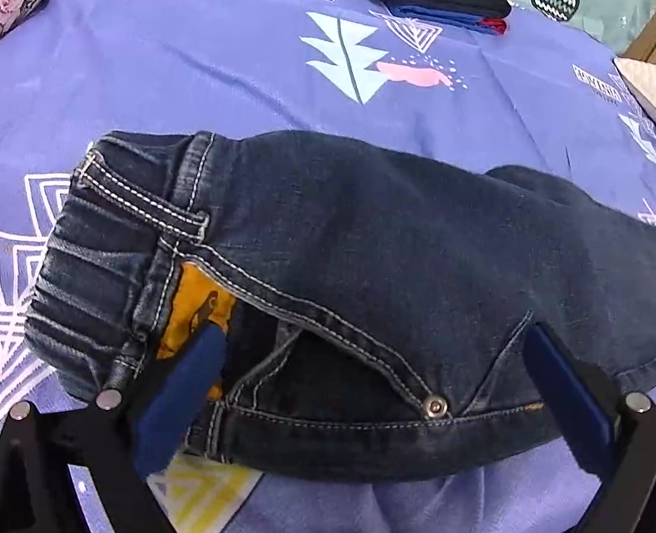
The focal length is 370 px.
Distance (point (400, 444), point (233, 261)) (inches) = 3
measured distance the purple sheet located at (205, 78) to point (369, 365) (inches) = 10
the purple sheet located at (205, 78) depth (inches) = 10
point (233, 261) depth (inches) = 5
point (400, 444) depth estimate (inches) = 4
